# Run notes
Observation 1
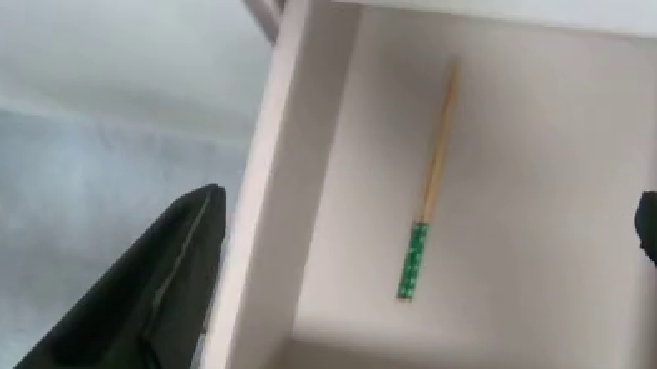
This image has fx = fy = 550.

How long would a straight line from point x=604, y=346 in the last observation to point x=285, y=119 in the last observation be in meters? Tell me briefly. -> 0.334 m
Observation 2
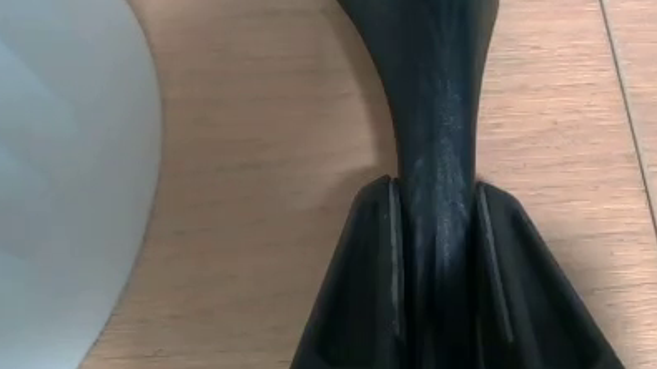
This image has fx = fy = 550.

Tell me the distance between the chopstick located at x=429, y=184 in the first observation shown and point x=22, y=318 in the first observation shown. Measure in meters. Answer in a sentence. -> It's about 0.899 m.
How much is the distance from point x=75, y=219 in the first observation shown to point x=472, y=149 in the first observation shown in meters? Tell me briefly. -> Roughly 0.841 m in a straight line.
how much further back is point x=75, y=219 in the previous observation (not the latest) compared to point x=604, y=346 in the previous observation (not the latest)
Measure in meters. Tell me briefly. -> About 0.637 m further away.
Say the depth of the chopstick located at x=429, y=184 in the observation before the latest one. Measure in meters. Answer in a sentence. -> Its depth is about 0.509 m.
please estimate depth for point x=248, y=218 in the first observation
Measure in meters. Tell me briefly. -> Roughly 0.386 m from the viewpoint.
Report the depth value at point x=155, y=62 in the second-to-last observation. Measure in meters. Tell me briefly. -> About 0.525 m from the camera.
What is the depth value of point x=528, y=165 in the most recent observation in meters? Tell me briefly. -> Estimated at 0.155 m.
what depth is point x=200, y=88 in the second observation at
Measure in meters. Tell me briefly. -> Estimated at 0.177 m.
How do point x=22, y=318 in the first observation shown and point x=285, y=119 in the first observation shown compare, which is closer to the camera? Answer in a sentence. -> It looks like point x=285, y=119 in the first observation shown is nearer.
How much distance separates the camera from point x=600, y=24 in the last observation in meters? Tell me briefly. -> Estimated at 0.175 m.
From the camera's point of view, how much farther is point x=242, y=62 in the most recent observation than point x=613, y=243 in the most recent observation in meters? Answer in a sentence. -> Depth difference is 0.038 m.
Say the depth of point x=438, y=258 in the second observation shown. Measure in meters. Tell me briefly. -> About 0.114 m.
